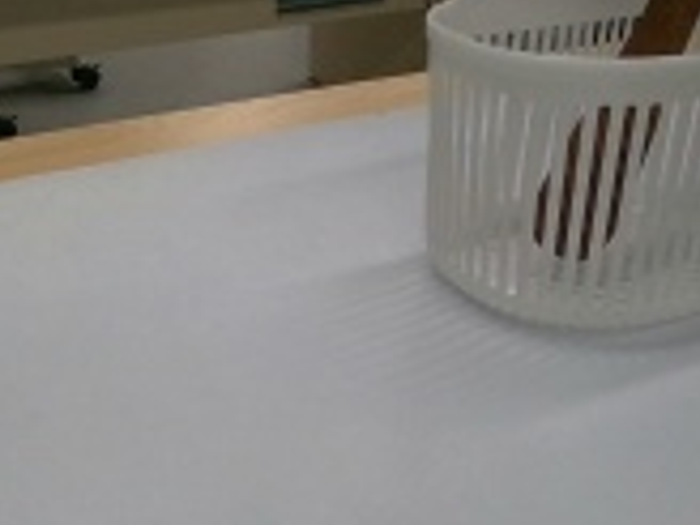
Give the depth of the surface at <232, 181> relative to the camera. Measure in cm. 41.6
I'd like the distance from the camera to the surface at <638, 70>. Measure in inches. 10.7
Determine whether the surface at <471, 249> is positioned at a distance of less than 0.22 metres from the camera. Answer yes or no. no
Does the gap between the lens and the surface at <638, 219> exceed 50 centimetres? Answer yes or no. no
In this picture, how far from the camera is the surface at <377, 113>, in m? 0.492
